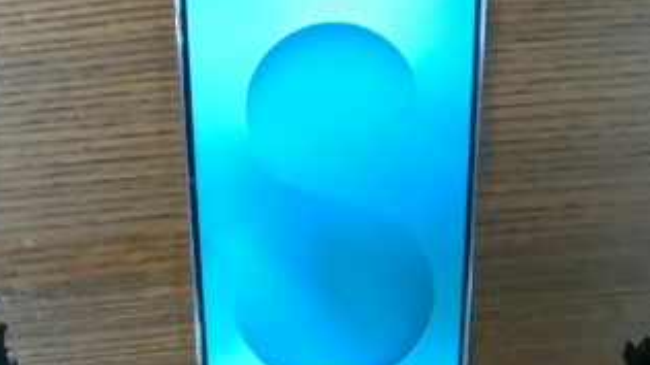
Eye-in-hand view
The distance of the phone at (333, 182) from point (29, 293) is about 8.4cm.
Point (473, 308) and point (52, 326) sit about 11.3cm from each other.
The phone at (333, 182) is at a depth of 16.3cm.
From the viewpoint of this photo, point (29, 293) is 17.6cm away.
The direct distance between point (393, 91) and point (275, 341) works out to 7.1cm.
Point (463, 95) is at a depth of 16.0cm.
